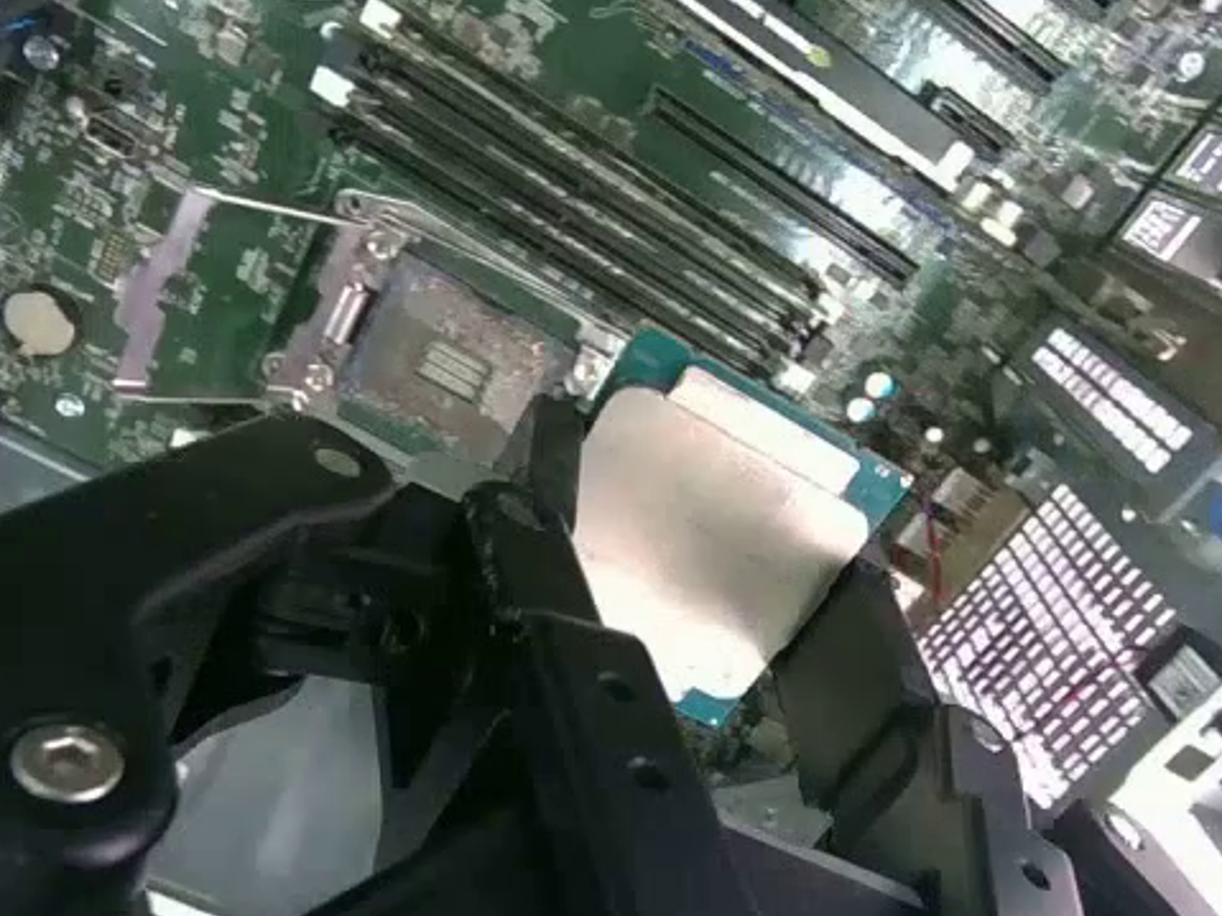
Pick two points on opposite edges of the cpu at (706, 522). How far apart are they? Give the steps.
Actual span ≈ 4.3 cm
Endpoints: (591, 428), (812, 608)
Span in pixels = √((812 − 591)² + (608 − 428)²) = 285 px
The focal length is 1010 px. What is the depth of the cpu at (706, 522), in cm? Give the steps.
Distance from the camera = focal length × actual span / span in pixels = 1010 × 4.3 / 285 = 15.2 cm
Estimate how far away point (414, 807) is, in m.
0.10
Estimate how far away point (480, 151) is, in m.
0.28
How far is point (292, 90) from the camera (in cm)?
27.5
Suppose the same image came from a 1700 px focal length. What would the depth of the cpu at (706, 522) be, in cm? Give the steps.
Distance from the camera = focal length × actual span / span in pixels = 1700 × 4.3 / 285 = 25.6 cm
